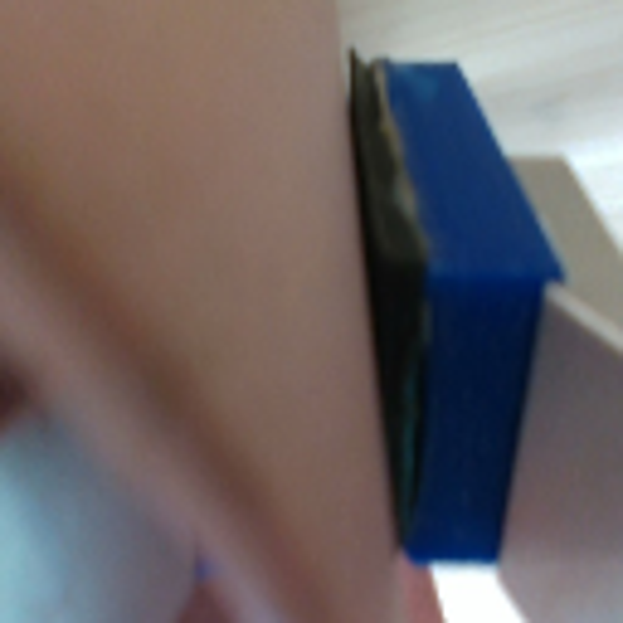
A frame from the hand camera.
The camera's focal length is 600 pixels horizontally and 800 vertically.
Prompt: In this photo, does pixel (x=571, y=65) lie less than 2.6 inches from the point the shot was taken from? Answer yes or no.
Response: no

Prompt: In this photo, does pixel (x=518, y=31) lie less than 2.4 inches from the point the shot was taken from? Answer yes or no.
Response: no

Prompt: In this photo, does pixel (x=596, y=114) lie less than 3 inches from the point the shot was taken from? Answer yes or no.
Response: no

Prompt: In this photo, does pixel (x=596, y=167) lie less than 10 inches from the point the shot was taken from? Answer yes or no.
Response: yes

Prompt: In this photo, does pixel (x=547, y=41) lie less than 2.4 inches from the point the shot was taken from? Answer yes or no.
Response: no

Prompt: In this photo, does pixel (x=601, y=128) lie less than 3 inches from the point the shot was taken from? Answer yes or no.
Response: no

